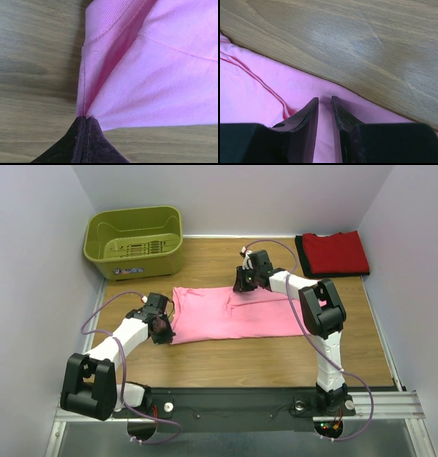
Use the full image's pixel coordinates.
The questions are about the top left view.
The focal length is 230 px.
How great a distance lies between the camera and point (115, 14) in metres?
0.142

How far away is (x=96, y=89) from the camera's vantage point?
0.155 meters

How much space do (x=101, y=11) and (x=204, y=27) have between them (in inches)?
2.90

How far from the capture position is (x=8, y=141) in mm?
171

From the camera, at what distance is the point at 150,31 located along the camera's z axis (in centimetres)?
15.2

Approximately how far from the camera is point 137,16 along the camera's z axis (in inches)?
5.77

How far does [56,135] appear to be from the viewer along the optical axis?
179 millimetres

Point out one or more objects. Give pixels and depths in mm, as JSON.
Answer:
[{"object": "pink cloth", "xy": [189, 70], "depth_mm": 173}]

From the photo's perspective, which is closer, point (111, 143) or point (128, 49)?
point (128, 49)

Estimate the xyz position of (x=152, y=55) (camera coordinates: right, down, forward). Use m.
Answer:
(0.030, -0.017, 0.160)

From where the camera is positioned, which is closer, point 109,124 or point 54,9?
point 54,9

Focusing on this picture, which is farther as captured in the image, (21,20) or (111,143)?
(111,143)

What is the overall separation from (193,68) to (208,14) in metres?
0.038

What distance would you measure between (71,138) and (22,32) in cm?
7.4

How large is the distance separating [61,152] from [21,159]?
4.60 inches

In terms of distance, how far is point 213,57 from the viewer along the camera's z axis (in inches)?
6.88

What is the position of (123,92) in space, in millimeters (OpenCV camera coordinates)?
(10, 8, 162)

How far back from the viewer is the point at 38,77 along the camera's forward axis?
15.2 cm
